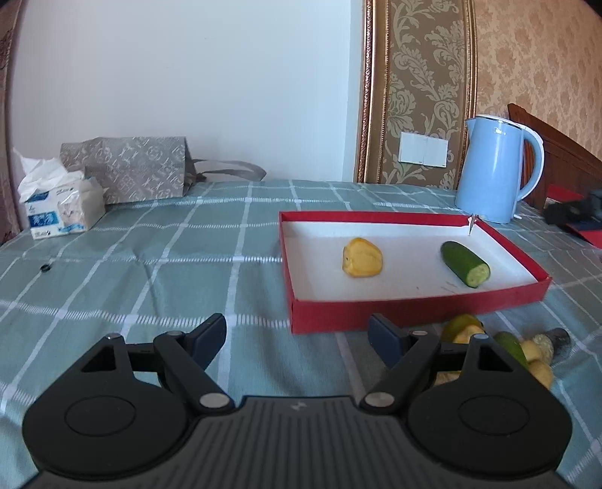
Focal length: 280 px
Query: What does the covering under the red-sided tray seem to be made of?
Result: Woven fabric
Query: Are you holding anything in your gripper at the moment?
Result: No, the gripper's jaws are open with nothing held between them.
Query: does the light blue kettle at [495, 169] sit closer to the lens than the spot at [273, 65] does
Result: Yes
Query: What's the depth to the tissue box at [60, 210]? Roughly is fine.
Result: About 33 centimetres
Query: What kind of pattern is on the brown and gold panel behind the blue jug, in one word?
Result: Floral
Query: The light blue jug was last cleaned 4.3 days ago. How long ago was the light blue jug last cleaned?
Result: 4.3 days ago
